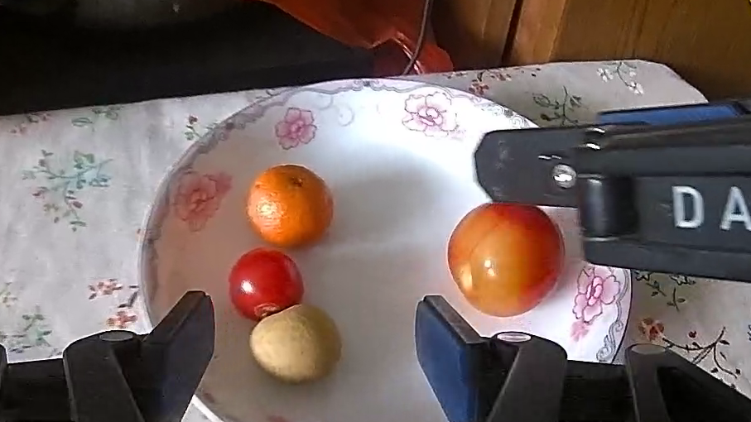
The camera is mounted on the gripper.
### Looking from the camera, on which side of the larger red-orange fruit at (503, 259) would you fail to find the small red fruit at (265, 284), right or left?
Right

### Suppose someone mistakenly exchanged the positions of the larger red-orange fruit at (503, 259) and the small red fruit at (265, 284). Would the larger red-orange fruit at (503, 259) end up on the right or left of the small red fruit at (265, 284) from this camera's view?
Left

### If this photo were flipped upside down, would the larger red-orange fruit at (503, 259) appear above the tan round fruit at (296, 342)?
No

